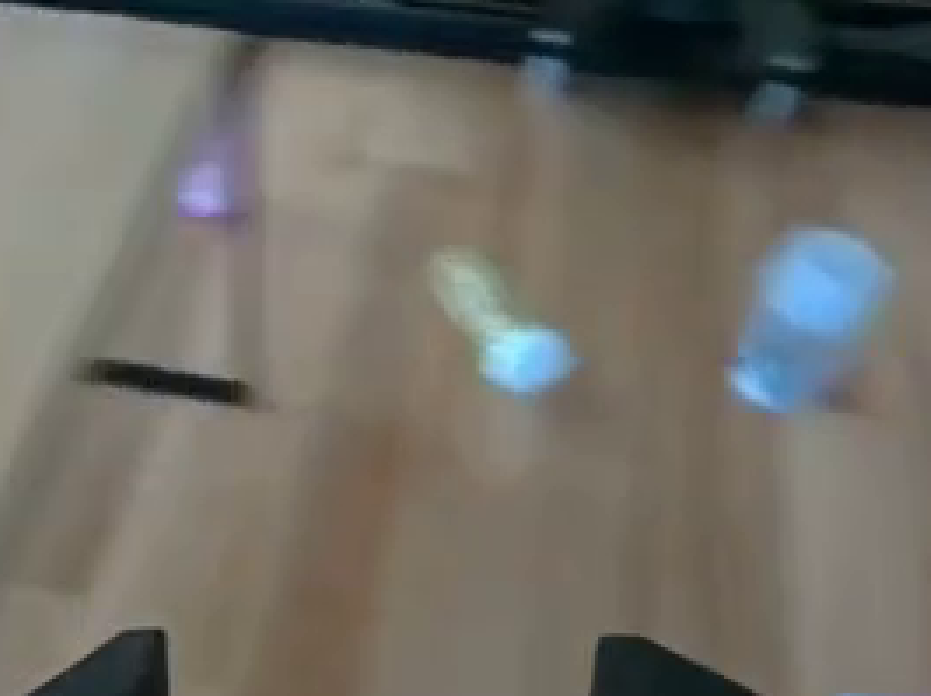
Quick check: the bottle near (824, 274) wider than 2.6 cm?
yep
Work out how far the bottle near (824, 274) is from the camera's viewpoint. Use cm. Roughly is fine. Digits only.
37
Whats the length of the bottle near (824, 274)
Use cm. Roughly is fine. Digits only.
6
